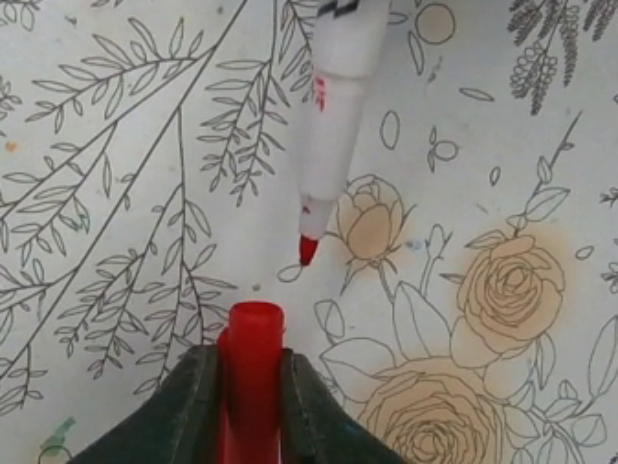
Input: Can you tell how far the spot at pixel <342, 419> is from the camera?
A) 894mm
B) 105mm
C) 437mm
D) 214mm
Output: B
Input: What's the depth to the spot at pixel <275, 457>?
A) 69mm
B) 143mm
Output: B
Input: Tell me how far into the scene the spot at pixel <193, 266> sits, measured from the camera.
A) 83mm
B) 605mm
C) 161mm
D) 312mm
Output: C
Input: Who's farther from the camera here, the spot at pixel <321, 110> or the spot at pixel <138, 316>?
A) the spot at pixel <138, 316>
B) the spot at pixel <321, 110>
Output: A
